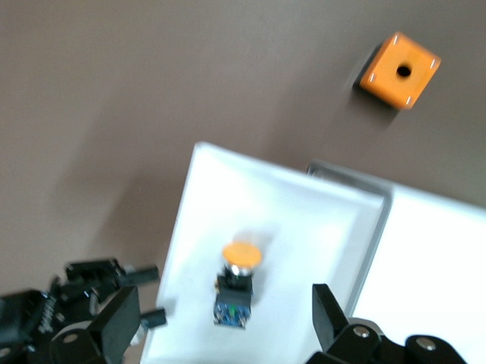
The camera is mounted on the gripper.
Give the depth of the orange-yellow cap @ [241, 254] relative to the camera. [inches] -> 11.8 in
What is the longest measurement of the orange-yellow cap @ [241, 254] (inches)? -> 1.6 in
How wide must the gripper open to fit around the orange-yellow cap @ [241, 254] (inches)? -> 1.1 in
